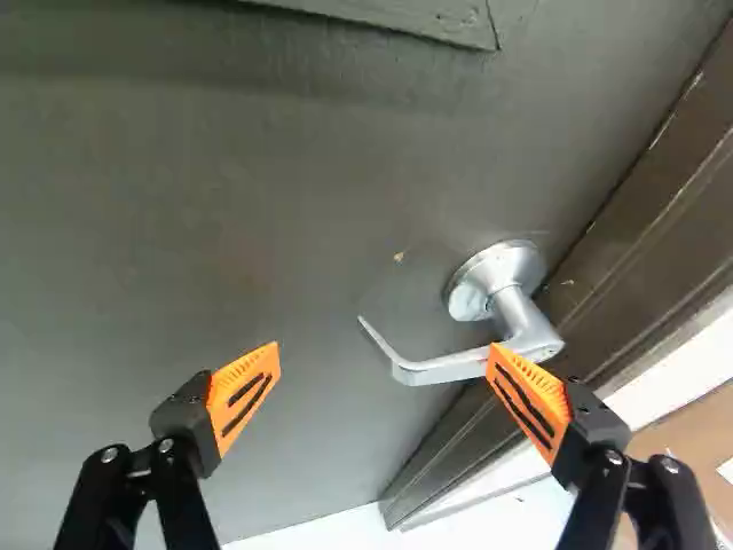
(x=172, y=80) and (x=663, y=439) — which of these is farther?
(x=663, y=439)

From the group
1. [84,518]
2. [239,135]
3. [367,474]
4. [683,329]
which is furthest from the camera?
[367,474]

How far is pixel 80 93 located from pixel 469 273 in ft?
0.700

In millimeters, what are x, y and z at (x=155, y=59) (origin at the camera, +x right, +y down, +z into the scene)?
(-78, -80, 93)

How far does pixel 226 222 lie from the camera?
14.0cm

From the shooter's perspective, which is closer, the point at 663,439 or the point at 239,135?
the point at 239,135

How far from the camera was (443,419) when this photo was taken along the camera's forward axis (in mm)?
433

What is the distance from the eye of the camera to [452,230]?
0.179 meters

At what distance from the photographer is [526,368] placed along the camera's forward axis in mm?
144

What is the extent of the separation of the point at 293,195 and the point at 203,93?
0.051 m

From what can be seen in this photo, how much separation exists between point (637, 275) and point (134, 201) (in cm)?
29.3

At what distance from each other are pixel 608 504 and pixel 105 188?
22.5 cm

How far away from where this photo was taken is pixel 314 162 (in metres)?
0.130

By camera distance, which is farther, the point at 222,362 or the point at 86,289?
the point at 222,362

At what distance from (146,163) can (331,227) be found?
0.085 metres

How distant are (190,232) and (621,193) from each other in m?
0.268

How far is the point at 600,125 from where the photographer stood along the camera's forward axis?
0.151m

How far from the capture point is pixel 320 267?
6.84 inches

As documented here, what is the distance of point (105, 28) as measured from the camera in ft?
0.277

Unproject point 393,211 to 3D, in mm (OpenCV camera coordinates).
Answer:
(10, -43, 158)

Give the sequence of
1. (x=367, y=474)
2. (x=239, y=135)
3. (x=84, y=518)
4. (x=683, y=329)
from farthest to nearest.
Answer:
1. (x=367, y=474)
2. (x=683, y=329)
3. (x=239, y=135)
4. (x=84, y=518)

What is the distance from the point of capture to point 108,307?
0.157 metres

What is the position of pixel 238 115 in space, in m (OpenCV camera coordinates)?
(-0.056, -0.070, 0.111)
